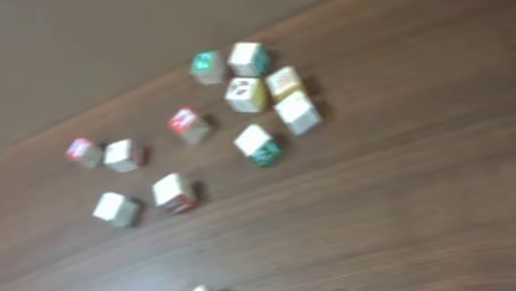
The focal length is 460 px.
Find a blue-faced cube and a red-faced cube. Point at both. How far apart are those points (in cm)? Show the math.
Blue-faced cube: pixel (255, 142), depth ≈ 48.5 cm
Red-faced cube: pixel (174, 196), depth ≈ 50.1 cm
Gap in the image plane ≈ 10.7 cm
Depth gap = 50.1 - 48.5 = 1.6 cm
Total distance = √(gap in the image plane² + depth gap²) = √(10.7² + 1.6²) = 10.8 cm
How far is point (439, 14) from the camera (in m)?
0.489
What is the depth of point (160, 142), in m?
0.592
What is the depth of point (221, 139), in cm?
54.6
